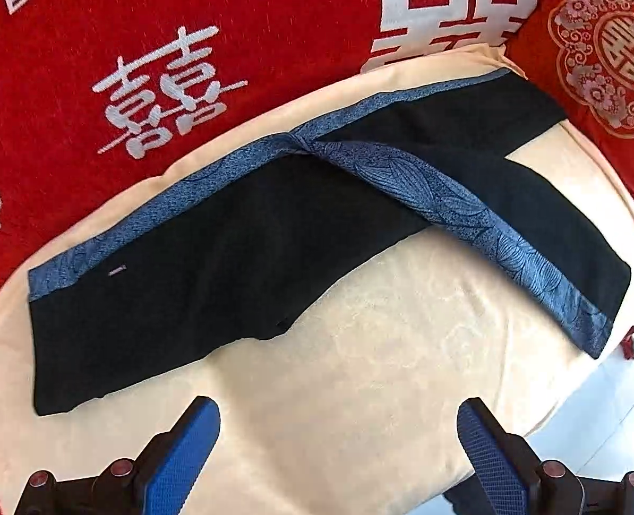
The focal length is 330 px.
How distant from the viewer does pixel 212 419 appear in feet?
0.329

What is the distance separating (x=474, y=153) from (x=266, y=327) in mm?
284

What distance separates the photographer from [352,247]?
308 millimetres

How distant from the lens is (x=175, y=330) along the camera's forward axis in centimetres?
30.0

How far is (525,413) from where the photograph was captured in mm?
271

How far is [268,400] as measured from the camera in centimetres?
28.7

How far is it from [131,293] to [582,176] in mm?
604

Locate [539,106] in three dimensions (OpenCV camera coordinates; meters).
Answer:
(0.342, -0.259, 0.395)

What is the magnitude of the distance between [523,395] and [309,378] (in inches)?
8.95

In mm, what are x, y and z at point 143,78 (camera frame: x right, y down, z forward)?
(-193, -207, 291)

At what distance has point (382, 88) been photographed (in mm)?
413

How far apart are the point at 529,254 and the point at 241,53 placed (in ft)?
1.266

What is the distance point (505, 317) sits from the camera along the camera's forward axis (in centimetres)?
28.7

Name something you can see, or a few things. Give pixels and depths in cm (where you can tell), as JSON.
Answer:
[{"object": "cream cushion", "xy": [388, 383], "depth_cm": 27.7}, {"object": "red embroidered pillow", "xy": [632, 70]}, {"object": "red blanket", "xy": [122, 27]}]

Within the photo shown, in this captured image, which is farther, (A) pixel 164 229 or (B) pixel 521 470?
(A) pixel 164 229

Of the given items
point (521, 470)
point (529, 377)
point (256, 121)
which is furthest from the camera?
point (256, 121)

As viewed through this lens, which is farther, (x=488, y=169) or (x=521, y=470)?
(x=488, y=169)

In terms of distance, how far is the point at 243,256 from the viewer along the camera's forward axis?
1.045 ft
